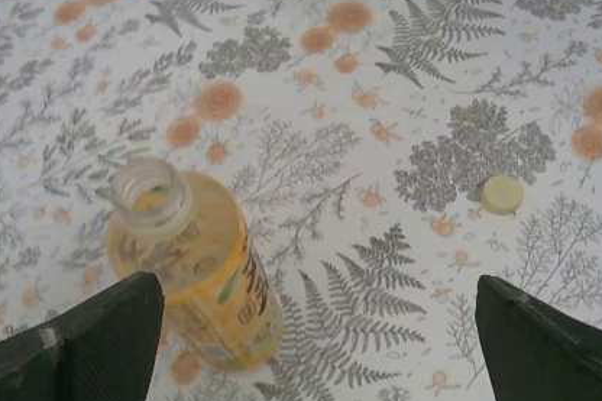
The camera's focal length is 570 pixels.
Operator: If the amber-yellow bottle seen at (201,278) drifted to the right in the image and the yellowish cap seen at (504,194) didn't move, would the two get closer horizontally?
Robot: yes
Operator: With left and right reversed by mistake, which of the yellowish cap seen at (504,194) or the amber-yellow bottle seen at (201,278) would be picked as 'the one on the right'?
Robot: the amber-yellow bottle
